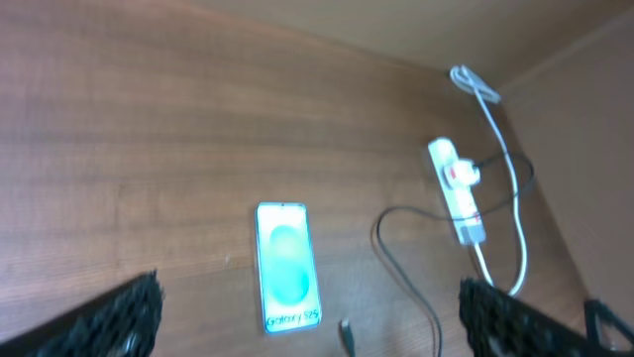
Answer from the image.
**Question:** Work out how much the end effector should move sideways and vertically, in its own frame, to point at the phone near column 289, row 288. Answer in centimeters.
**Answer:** 3.2 cm to the left / 20.6 cm down

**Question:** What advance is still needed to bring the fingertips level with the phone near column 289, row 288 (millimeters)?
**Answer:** 209 mm

